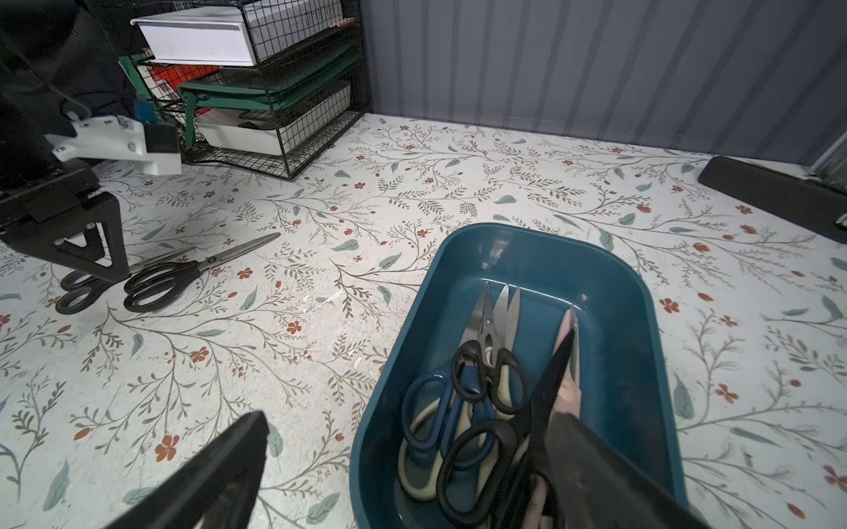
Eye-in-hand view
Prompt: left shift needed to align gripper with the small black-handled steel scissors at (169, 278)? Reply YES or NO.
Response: YES

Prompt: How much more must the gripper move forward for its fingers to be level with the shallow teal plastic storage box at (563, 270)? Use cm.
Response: 18.6 cm

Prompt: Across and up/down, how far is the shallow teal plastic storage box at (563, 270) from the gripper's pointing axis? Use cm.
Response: Right by 14.3 cm, down by 4.7 cm

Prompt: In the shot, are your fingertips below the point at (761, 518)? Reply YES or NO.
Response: NO

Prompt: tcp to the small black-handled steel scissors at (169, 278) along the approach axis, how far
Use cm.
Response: 23.3 cm

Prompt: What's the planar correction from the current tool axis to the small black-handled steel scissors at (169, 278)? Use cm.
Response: Left by 28.2 cm, down by 8.5 cm

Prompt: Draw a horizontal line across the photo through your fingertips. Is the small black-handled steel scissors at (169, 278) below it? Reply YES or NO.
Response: NO

